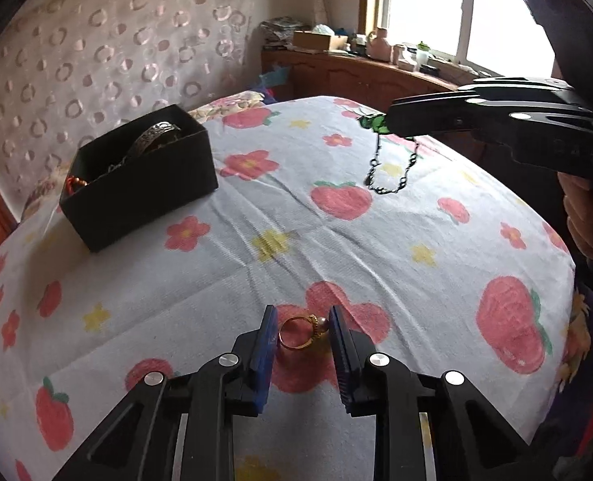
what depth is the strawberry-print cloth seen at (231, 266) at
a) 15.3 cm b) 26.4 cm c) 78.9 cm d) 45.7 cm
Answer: a
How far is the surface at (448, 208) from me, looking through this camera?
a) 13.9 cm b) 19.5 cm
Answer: b
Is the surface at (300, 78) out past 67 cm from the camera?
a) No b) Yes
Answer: b
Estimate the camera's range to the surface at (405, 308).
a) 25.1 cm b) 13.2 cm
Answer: b
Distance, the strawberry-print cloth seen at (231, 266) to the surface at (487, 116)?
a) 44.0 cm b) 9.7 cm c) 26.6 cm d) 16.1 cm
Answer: d
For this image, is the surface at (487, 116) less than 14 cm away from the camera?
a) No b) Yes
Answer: b
